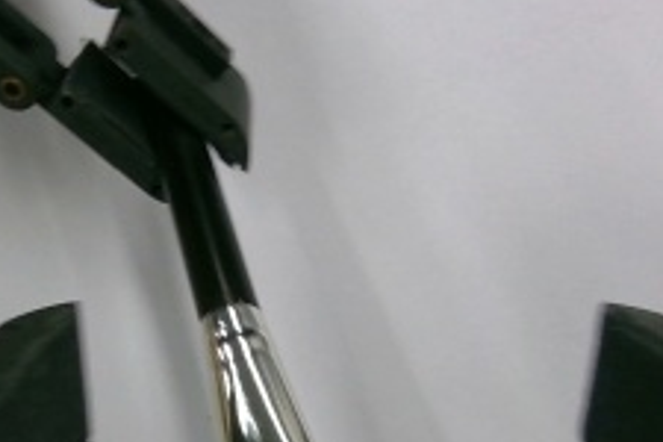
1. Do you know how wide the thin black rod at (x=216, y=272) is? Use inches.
About 0.4 inches, judging by the image.
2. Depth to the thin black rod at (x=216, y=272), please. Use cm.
The thin black rod at (x=216, y=272) sits about 11.9 centimeters away.
